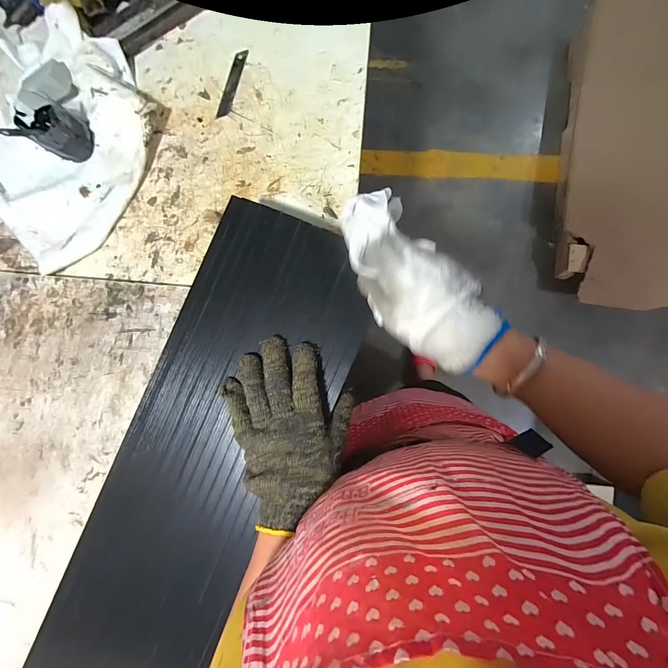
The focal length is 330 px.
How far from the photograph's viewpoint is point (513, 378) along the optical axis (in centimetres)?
26.9

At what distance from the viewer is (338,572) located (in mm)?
156

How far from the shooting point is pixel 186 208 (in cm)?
44.3

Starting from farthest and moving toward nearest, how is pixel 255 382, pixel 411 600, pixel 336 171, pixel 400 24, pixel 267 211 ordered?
pixel 400 24 → pixel 336 171 → pixel 267 211 → pixel 255 382 → pixel 411 600

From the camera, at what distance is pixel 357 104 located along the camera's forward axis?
0.432 metres

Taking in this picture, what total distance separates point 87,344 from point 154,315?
99 mm

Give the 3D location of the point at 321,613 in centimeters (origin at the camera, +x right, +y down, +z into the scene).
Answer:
(-0.6, 12.4, 14.5)

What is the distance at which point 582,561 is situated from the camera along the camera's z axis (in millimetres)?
143

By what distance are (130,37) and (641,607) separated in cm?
72.4

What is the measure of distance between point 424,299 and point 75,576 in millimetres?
467

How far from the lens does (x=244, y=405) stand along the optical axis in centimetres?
32.7

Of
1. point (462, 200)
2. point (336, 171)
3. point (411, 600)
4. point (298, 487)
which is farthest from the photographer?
point (462, 200)

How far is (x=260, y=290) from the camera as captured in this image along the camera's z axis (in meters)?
0.353

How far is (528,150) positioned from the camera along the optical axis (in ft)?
4.495

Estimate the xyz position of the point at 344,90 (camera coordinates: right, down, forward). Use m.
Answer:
(0.014, -0.324, 0.433)

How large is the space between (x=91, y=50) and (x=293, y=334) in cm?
47.0

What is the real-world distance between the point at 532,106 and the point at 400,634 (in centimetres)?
189.2

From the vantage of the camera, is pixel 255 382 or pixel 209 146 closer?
pixel 255 382

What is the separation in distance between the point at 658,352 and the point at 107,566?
168.5 centimetres

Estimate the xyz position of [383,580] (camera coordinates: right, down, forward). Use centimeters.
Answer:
(2.2, 10.9, 14.3)

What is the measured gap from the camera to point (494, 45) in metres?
1.467

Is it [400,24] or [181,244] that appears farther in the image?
[400,24]

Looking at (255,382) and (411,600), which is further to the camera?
(255,382)
